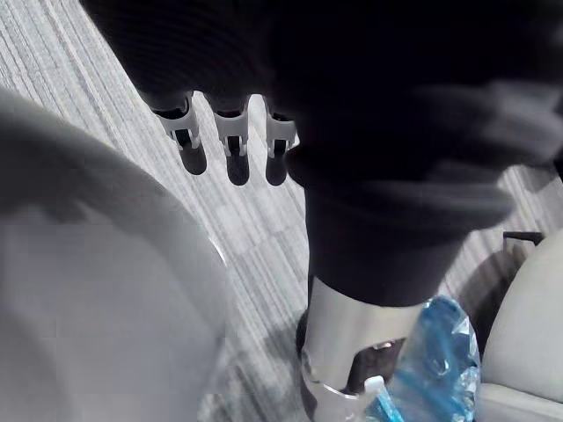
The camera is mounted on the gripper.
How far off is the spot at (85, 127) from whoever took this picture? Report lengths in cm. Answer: 45.2
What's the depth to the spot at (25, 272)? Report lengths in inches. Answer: 6.4
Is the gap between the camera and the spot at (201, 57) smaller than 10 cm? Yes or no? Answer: Yes
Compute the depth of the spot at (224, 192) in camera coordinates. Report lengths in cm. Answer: 54.9
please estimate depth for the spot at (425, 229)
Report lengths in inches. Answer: 2.3
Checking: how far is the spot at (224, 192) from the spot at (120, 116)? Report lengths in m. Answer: 0.225
